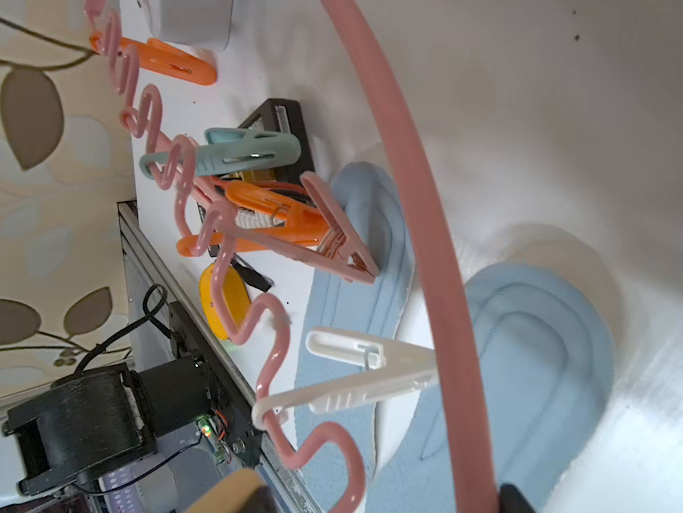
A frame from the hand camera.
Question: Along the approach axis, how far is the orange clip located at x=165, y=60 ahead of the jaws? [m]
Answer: roughly 0.238 m

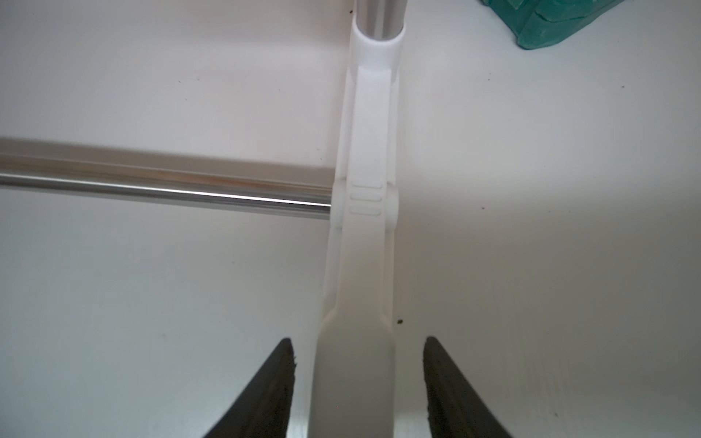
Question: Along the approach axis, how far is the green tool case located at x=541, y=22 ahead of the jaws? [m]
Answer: roughly 0.156 m

